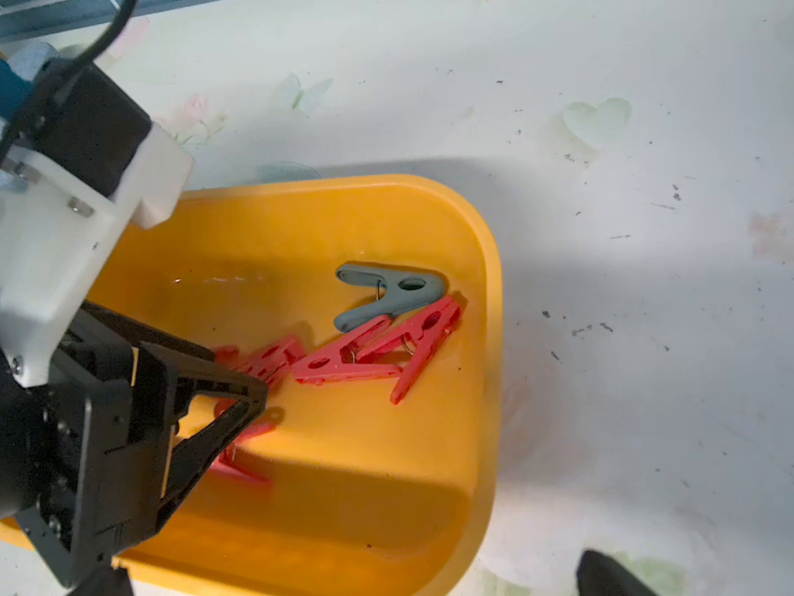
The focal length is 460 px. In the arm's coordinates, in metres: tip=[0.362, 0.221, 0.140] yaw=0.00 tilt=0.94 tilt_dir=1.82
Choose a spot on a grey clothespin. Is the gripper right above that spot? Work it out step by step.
Grey clothespin: at (414, 290)
Where the gripper would land: (438, 563)
Error right in the image ≈ 0.000 m
Error up in the image ≈ 0.121 m
Image right, in the arm's axes = (cos(yaw), sin(yaw)) = (cos(0.00), sin(0.00)) = (1.000, 0.000)
Image up, in the arm's axes = (-sin(yaw), cos(yaw)) = (0.000, 1.000)
Move = error right * image right + error up * image up = 0.000 * (1.000, 0.000) + 0.121 * (0.000, 1.000) = (0.000, 0.121) m
Goal = tip + move = (0.362, 0.221) + (0.000, 0.121) = (0.362, 0.342) m
Length of the move = sqrt(0.000^2 + 0.121^2) = 0.121 m
Lined up (within 0.02 m)? 0.121 >= 0.02, so no
